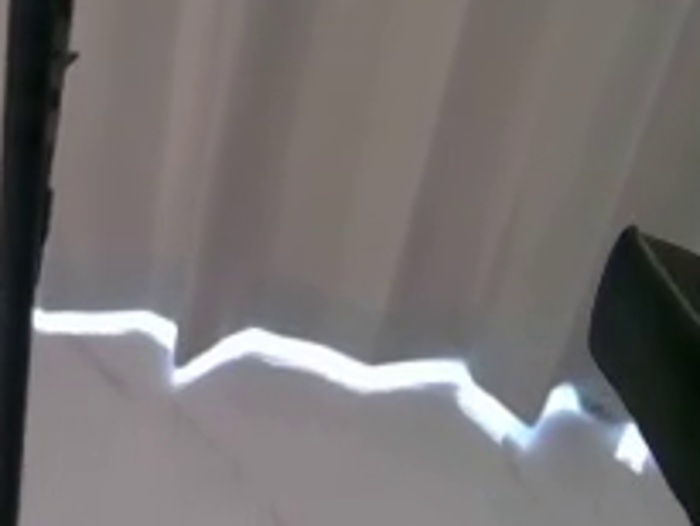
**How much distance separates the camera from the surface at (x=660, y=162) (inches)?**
The camera is separated from the surface at (x=660, y=162) by 51.3 in.

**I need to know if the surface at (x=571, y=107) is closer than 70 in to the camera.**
yes

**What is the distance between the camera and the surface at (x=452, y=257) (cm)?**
Measured from the camera, the surface at (x=452, y=257) is 138.0 cm away.

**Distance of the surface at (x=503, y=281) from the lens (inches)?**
The depth of the surface at (x=503, y=281) is 54.5 in.

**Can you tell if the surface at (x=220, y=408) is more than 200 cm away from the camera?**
no

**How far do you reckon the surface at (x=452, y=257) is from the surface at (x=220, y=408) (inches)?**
Measured in 3D, the distance from the surface at (x=452, y=257) to the surface at (x=220, y=408) is 13.0 in.

